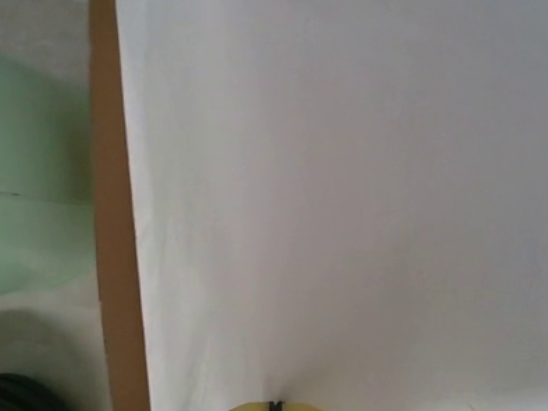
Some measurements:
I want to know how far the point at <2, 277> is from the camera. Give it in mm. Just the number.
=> 201
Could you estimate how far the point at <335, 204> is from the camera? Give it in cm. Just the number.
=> 19.5
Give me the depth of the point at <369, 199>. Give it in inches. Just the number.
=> 7.7
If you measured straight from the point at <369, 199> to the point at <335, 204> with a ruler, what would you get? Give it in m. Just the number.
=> 0.012
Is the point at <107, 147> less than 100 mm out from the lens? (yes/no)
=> no
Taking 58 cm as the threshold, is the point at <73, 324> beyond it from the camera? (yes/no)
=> no
